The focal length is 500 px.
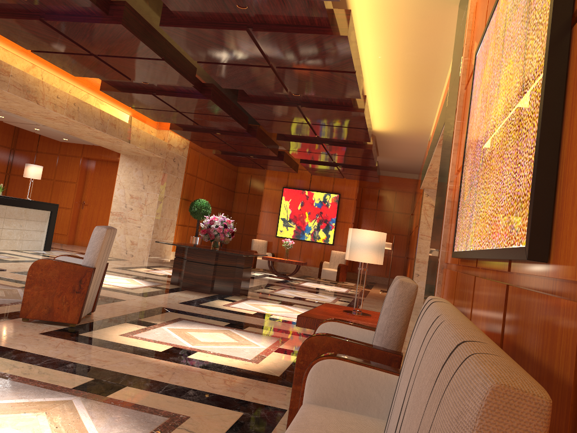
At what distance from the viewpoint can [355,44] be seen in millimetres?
5908

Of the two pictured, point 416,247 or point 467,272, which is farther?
point 416,247

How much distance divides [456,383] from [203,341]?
168 inches

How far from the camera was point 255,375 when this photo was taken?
3939 mm

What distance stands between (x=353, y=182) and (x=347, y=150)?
18.3 feet

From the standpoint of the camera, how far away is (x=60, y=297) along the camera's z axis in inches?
181

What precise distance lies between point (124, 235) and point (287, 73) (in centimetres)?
816

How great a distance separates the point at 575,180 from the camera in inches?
51.7

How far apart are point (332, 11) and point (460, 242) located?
3168 millimetres

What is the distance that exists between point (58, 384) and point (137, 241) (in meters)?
10.2

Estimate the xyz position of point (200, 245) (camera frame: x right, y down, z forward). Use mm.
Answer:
(-1688, 938, 9557)

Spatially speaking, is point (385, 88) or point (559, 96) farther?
point (385, 88)

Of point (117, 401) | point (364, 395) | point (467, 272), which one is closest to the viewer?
point (364, 395)

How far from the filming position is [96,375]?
338cm

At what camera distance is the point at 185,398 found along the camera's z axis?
3.17 metres

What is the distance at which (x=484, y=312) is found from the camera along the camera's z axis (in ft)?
7.62

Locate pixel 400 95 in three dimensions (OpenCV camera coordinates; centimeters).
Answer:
(218, -197, 973)

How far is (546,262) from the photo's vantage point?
4.74 ft

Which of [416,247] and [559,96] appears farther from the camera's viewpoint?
[416,247]

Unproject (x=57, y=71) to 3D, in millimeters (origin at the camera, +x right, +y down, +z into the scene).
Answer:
(-4305, -2318, 9292)

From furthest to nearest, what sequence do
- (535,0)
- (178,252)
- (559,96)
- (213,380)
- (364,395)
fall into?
(178,252)
(213,380)
(364,395)
(535,0)
(559,96)

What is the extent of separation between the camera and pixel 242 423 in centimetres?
289

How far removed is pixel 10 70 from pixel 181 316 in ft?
16.1
